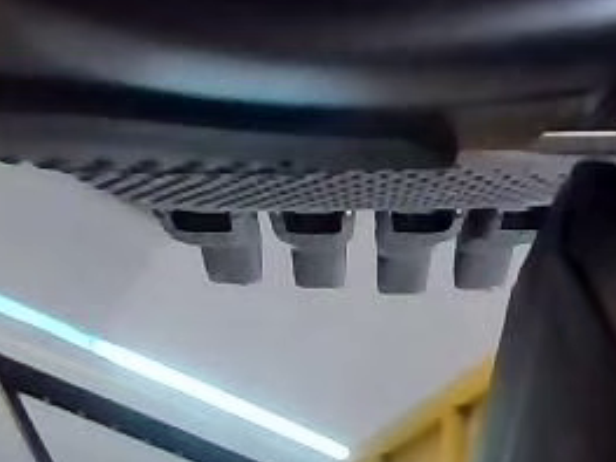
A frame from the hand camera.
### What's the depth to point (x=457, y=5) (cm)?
5.1 centimetres

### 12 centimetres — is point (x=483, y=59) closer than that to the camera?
yes

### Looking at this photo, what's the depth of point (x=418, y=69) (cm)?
5.5 centimetres

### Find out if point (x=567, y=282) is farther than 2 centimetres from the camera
yes

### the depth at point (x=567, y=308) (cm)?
5.4 centimetres

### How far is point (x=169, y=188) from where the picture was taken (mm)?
90 millimetres

